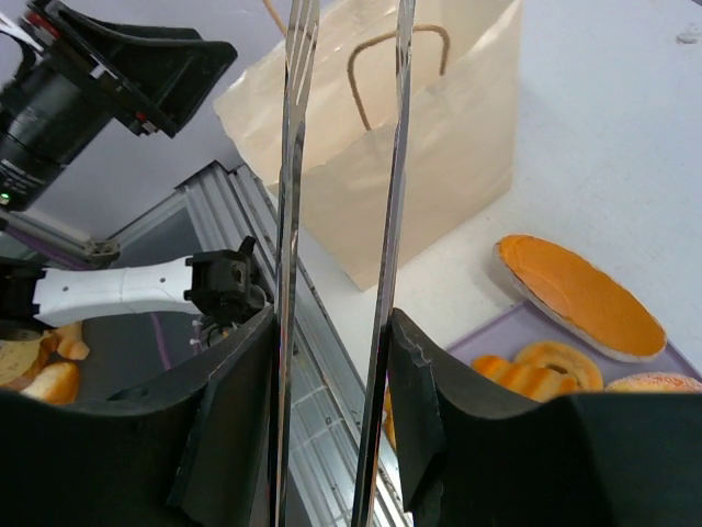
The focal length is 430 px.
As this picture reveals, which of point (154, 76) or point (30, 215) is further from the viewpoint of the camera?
point (30, 215)

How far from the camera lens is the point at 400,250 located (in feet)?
1.903

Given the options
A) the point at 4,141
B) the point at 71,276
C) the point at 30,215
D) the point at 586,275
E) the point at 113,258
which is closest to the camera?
the point at 4,141

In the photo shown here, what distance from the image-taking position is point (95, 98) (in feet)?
0.969

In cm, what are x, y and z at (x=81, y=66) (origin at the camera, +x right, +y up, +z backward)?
(-17.5, 13.2, -27.5)

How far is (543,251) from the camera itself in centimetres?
49.8

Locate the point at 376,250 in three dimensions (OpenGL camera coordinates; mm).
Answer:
(31, 23, -525)

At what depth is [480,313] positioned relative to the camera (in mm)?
560

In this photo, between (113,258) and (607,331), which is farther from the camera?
(113,258)

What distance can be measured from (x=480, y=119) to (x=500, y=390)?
40.0cm

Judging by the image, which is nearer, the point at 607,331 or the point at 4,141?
the point at 4,141

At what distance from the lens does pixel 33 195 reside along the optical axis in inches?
13.08

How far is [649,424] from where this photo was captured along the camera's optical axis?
0.033m

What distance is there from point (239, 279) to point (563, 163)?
473 millimetres

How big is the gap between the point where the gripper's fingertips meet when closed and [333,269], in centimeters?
50.3

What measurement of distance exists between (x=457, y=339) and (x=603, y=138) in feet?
1.149

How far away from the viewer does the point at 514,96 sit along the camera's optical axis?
0.434 metres

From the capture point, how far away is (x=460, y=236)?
60.9 cm

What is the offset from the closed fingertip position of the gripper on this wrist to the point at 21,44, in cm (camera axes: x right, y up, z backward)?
(-20.4, 16.0, -12.2)

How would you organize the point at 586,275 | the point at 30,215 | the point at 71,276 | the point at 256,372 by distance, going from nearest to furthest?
the point at 256,372, the point at 586,275, the point at 71,276, the point at 30,215

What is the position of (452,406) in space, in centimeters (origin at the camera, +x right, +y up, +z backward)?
(1.6, -2.2, -6.8)

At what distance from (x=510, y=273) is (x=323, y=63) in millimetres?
318

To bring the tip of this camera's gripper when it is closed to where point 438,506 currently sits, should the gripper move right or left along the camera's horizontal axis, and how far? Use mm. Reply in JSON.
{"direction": "right", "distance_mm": 21}

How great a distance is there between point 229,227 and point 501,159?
0.461 m

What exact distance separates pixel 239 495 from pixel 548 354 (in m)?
0.459

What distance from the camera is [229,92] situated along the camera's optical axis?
1.315 ft

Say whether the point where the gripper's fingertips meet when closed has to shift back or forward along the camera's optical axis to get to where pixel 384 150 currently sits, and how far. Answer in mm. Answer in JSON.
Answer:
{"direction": "forward", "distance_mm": 222}
